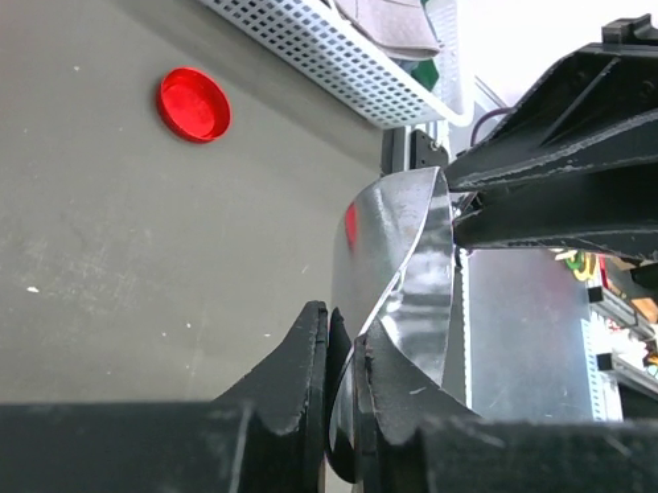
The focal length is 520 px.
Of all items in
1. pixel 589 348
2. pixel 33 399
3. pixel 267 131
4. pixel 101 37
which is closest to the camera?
pixel 33 399

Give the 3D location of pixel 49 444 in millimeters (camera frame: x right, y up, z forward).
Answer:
(-18, -13, 33)

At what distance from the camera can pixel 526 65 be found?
0.86 metres

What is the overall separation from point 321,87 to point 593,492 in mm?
579

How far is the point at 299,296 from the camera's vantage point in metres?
0.47

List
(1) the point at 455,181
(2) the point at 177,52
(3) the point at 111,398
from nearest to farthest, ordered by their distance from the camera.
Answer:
(1) the point at 455,181
(3) the point at 111,398
(2) the point at 177,52

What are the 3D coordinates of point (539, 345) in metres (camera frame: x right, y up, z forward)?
(0.312, -0.147, 0.756)

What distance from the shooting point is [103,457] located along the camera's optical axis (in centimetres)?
3.2

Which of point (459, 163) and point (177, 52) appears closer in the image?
point (459, 163)

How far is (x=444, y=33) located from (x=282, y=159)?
1.029 feet

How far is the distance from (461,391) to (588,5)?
590 millimetres

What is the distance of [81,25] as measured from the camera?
0.39 meters

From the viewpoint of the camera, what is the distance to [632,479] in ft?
0.10

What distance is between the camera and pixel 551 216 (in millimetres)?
202

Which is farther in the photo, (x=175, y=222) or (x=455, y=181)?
(x=175, y=222)

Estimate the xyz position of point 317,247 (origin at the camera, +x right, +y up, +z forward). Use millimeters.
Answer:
(-11, -1, 502)

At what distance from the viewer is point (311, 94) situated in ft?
1.83

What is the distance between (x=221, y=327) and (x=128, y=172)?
13.6 centimetres

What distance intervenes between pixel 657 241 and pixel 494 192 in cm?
6.3

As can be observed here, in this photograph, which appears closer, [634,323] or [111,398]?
[111,398]

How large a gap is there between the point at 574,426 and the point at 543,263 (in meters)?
0.88

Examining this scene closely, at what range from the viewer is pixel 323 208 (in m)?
0.52

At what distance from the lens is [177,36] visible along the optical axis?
0.45m
